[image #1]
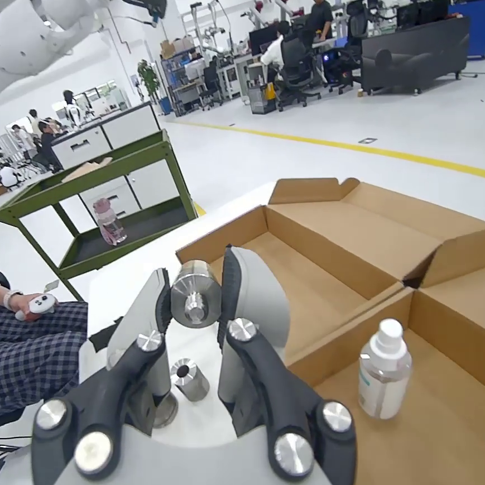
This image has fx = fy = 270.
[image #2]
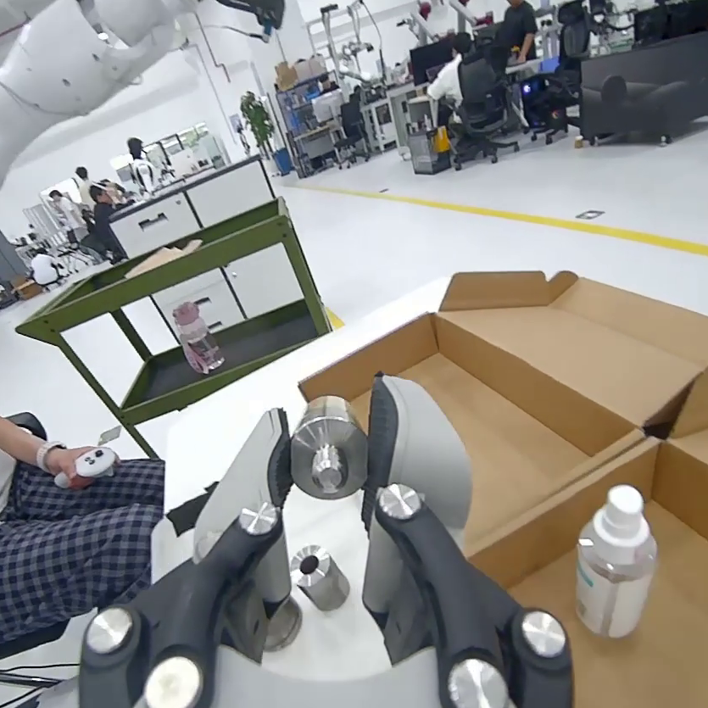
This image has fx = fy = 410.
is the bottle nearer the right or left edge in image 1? right
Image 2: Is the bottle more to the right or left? right
